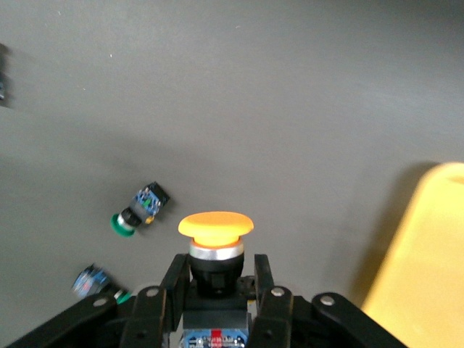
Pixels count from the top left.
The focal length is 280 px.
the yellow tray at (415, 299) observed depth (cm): 37.3
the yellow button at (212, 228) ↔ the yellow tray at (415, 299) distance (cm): 37.4
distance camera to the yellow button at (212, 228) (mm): 138
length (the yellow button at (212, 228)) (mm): 37
